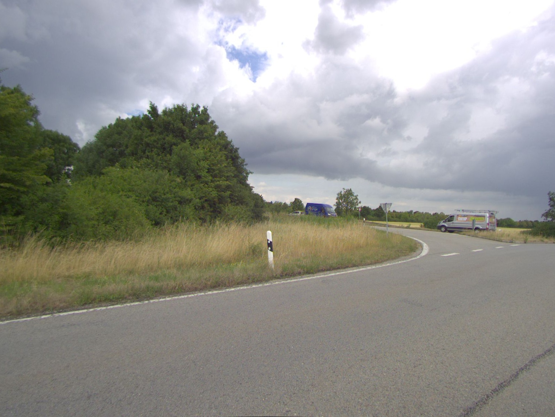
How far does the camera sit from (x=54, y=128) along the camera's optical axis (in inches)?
1437

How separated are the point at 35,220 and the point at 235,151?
2365cm

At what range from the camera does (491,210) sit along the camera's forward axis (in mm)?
37419

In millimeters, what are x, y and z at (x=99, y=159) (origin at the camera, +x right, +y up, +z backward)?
(-15241, 3985, -28775)

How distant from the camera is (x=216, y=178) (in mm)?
25203

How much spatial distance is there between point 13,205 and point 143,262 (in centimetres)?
596

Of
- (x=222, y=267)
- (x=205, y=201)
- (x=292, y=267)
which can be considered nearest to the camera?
(x=222, y=267)

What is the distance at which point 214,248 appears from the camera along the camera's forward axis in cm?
934

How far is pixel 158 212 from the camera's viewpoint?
59.9ft

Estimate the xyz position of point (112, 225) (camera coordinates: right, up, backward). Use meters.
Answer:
(-7.00, -0.68, -14.35)

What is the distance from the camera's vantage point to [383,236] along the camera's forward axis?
71.5 ft

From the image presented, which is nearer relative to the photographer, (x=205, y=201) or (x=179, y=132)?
(x=205, y=201)

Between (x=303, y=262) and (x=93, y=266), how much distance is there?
507cm

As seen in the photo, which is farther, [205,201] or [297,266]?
[205,201]

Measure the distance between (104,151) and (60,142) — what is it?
34.8ft

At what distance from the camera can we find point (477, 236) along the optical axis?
23.8 metres

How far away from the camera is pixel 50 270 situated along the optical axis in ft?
23.7

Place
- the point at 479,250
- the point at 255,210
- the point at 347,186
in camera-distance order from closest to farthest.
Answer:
1. the point at 479,250
2. the point at 255,210
3. the point at 347,186

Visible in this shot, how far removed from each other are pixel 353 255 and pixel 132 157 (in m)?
21.6

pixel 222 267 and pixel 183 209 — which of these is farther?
pixel 183 209

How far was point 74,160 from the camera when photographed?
31.9 meters

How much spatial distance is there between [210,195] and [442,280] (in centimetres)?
1796

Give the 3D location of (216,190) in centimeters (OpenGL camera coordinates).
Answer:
(-433, 123, -2410)
